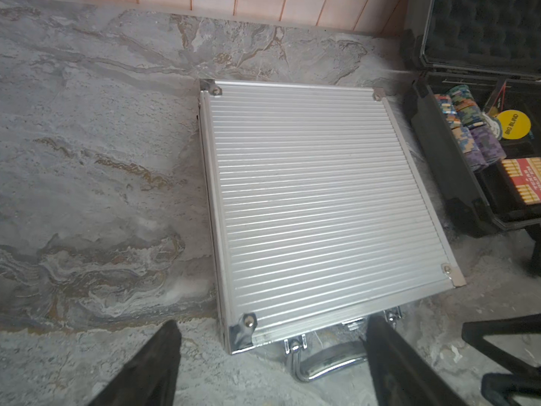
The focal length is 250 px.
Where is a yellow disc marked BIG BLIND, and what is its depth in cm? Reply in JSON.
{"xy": [512, 124], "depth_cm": 39.7}
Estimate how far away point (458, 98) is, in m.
0.357
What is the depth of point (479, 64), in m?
0.381
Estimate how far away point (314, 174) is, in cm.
21.6
